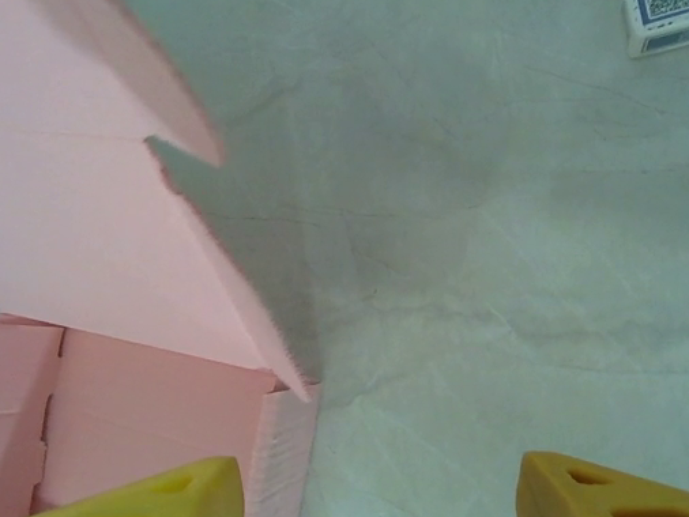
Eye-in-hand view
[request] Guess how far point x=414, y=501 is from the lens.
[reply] approx. 21.2 cm
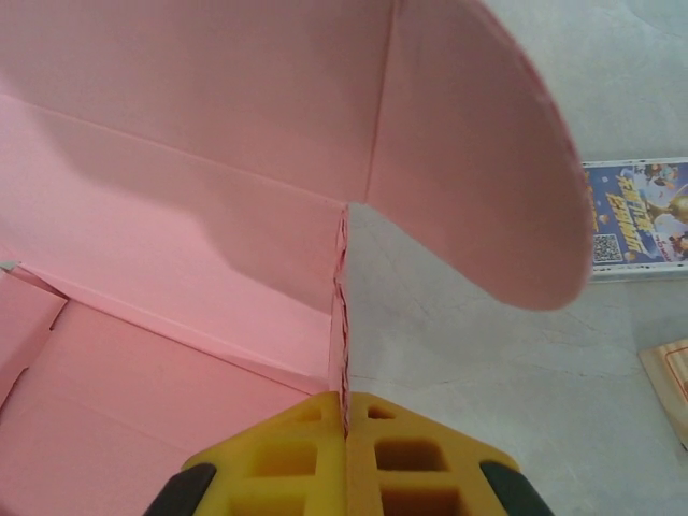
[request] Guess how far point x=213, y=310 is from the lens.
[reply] approx. 15.9 cm
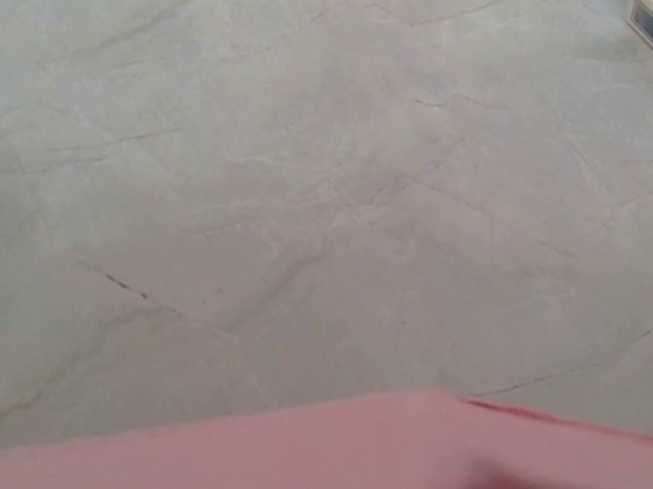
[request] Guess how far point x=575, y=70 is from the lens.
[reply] approx. 23.9 cm
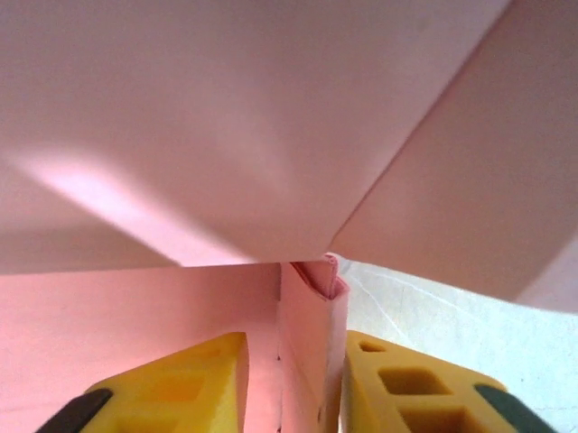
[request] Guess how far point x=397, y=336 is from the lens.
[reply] approx. 12.1 cm
